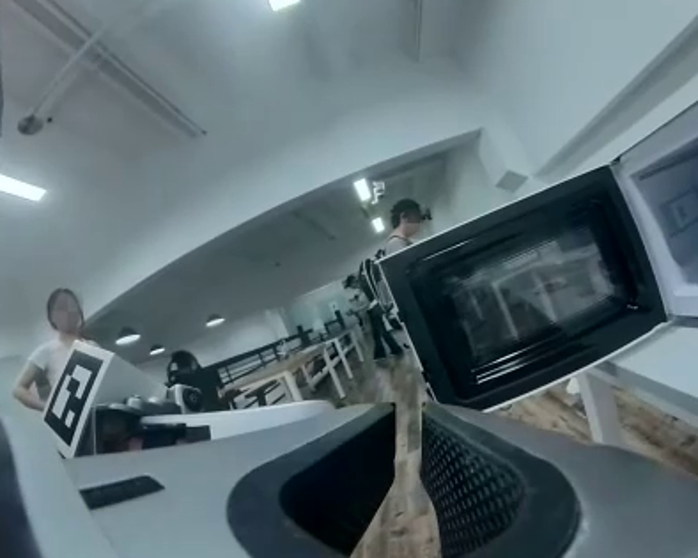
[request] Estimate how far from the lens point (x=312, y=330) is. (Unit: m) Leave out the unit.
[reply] 4.521
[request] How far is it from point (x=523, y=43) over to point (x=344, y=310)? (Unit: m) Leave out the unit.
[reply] 4.124
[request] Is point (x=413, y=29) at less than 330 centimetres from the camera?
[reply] Yes
